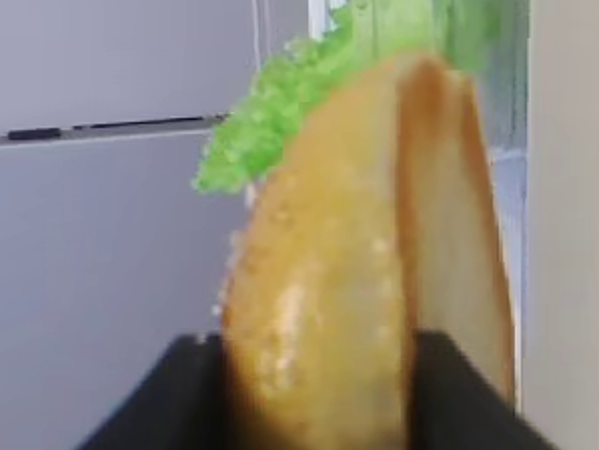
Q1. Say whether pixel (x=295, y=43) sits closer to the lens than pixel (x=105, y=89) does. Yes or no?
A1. yes

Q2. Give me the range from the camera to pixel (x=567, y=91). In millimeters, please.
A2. about 279 mm

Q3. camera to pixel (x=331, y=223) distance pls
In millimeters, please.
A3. about 108 mm

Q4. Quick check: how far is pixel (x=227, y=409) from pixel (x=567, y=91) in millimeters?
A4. about 196 mm

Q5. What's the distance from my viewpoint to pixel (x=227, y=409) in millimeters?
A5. about 112 mm

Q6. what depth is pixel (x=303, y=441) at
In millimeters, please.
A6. about 104 mm

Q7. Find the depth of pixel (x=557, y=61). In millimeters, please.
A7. about 277 mm

